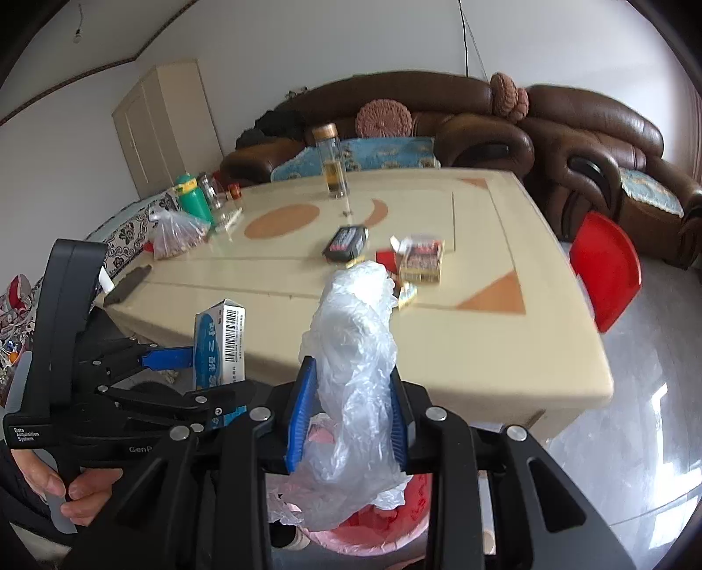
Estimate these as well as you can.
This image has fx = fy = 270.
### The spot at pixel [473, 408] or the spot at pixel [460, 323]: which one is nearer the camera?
Pretty sure it's the spot at pixel [473, 408].

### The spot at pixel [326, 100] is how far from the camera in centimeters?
It's roughly 156.5 cm from the lens.

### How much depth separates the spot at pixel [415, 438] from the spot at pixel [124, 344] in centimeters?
8.8 cm, approximately.

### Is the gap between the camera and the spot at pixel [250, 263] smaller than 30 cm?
Nope

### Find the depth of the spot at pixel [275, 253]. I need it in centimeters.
Estimated at 52.9 cm.

